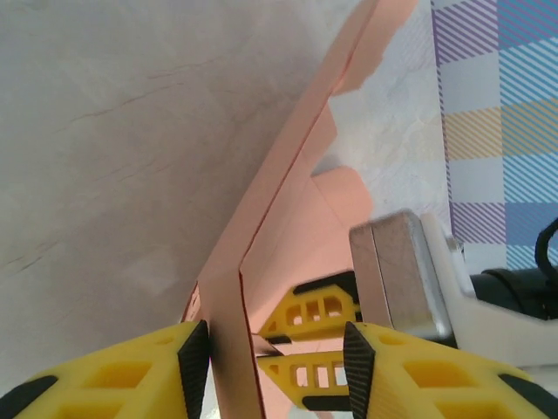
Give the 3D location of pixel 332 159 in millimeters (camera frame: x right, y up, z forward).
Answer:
(53, 46, 310)

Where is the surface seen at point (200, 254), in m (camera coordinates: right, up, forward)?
(-0.043, -0.026, 0.200)

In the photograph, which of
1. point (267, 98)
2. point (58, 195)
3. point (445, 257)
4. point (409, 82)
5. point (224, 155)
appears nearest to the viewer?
point (445, 257)

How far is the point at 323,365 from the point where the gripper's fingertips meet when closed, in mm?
86

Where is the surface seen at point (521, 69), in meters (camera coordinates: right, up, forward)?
(0.393, 0.224, 0.537)

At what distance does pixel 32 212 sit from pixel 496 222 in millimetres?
730

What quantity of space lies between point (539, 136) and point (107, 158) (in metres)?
0.66

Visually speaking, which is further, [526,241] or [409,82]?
[526,241]

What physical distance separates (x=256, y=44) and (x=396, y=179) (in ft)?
0.86

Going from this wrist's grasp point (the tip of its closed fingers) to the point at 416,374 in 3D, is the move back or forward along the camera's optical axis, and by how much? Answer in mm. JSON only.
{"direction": "back", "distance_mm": 23}

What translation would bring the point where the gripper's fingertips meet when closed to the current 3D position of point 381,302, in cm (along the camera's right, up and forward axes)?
(3.3, 0.6, 1.6)

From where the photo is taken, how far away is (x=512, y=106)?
0.56m

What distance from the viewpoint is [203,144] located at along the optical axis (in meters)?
0.20

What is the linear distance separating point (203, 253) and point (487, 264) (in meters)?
0.69

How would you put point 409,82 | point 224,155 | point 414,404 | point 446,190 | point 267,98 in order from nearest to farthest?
point 414,404, point 224,155, point 267,98, point 409,82, point 446,190

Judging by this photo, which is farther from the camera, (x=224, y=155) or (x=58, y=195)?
(x=224, y=155)

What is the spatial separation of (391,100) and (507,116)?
1.003ft

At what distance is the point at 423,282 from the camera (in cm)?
10.2

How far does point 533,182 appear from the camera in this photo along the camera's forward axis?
1.926 feet

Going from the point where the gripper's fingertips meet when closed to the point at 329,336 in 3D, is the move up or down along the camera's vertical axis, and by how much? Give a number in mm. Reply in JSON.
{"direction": "down", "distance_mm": 28}

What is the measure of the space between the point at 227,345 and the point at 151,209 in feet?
0.35

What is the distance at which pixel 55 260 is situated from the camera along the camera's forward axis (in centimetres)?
14.3

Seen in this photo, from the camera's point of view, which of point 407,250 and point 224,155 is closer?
point 407,250

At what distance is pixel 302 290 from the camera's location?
0.18 m

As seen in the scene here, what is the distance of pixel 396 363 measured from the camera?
0.219ft

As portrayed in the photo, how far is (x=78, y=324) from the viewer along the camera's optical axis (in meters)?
0.15

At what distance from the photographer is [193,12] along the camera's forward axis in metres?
0.19
